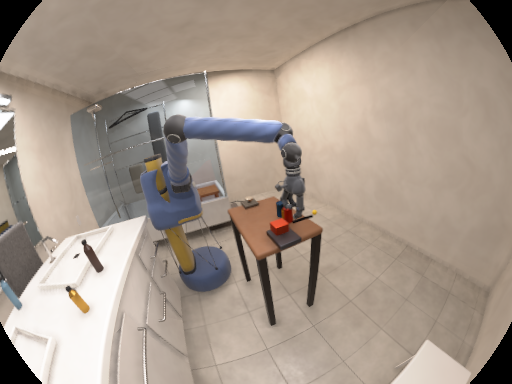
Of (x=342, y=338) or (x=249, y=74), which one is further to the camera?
(x=249, y=74)

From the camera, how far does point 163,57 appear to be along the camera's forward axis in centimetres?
159.4

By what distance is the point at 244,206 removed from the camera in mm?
1230

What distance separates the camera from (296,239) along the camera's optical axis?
30.68 inches

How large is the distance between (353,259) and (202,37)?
302.4 cm

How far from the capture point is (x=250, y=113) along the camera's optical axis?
313.1 cm

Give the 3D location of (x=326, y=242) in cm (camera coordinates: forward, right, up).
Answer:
(186.8, 83.2, -59.6)

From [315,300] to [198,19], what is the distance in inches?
110.88

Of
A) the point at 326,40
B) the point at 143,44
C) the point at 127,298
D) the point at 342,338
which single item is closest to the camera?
the point at 127,298

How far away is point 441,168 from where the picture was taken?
3.019 ft

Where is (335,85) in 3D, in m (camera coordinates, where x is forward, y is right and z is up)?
(1.854, 1.071, 1.435)

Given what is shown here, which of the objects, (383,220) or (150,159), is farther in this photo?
(383,220)

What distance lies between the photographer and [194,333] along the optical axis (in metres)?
0.984

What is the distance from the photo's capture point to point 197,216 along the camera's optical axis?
1271 millimetres

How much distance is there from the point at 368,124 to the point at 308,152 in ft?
4.390

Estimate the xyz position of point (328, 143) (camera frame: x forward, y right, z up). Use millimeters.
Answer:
(2377, 1090, 729)

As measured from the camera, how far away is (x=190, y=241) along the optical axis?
2.284 m

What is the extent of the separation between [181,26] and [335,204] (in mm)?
3162

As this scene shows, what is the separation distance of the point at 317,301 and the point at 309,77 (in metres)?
2.932

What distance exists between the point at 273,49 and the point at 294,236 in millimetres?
2705

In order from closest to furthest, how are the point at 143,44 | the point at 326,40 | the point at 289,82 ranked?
the point at 143,44, the point at 326,40, the point at 289,82

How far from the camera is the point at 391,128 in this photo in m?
1.357

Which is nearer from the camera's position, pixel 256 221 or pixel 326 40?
pixel 256 221
